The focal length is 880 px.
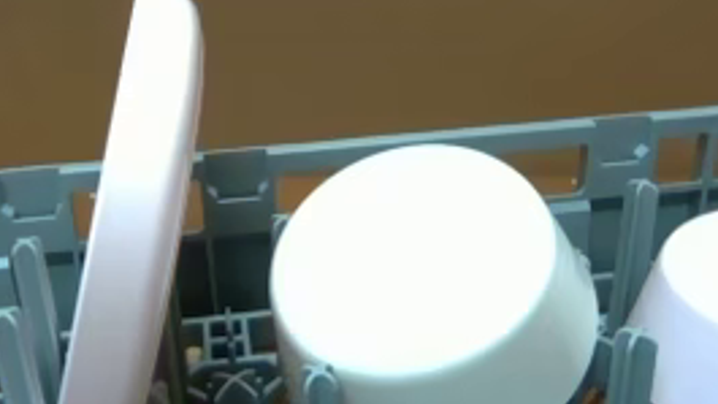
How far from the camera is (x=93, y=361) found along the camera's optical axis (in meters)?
0.210

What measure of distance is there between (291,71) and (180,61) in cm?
38.5

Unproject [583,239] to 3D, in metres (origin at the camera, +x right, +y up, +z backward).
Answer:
(0.110, -0.019, -0.442)

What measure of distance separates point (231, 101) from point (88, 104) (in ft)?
0.343

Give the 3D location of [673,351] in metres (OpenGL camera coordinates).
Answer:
(0.109, -0.052, -0.312)

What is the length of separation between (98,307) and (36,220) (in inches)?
8.28

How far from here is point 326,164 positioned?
0.408 metres

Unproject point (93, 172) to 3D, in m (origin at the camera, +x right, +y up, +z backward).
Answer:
(-0.121, 0.013, -0.394)

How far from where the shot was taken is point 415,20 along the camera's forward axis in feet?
1.946

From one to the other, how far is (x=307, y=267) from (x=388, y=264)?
2.8 cm

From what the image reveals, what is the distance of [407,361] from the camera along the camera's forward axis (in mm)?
268

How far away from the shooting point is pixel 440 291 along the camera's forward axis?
279 millimetres

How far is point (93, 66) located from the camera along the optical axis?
61.0 centimetres

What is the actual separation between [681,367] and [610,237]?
0.143 metres

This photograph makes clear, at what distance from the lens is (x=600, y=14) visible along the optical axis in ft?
1.936

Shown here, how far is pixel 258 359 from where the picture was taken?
406 mm

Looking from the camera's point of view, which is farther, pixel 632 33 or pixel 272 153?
pixel 632 33

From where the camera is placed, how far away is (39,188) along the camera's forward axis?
0.396 meters

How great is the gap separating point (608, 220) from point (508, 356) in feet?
0.631
